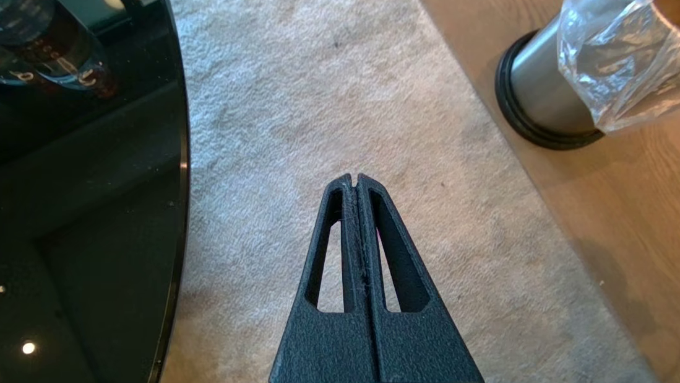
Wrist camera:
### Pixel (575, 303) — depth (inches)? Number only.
27.2

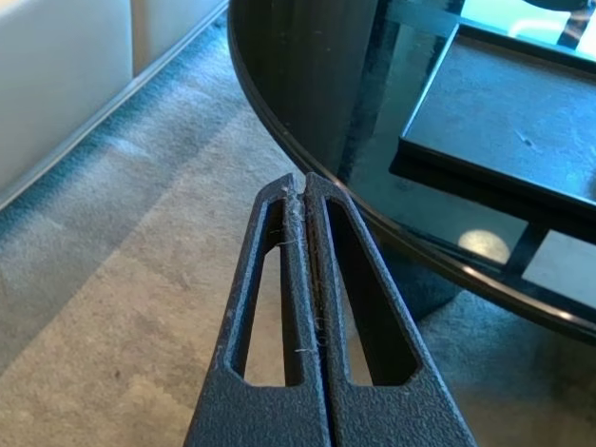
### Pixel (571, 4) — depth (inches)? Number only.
33.0

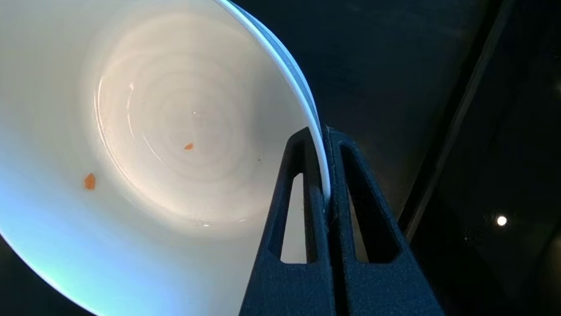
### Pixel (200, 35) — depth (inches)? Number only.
5.9

